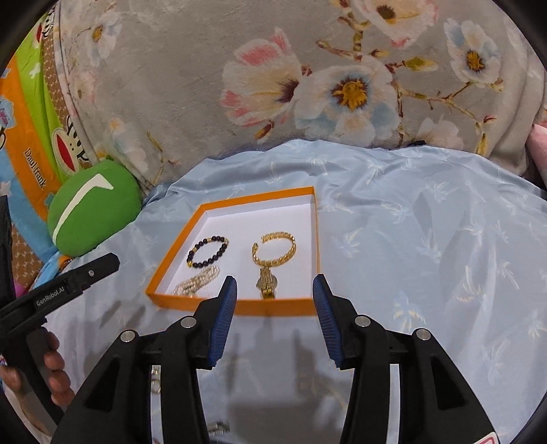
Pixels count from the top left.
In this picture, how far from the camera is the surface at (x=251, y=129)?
Roughly 0.42 m
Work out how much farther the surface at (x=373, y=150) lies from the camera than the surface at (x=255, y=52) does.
Roughly 0.09 m
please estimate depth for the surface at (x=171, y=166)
Roughly 0.51 m
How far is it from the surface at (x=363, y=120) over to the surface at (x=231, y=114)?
Roughly 0.27 m
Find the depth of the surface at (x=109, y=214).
Roughly 0.45 m
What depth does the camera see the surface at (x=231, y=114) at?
Roughly 0.40 m
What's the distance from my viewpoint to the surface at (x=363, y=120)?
Roughly 0.36 m
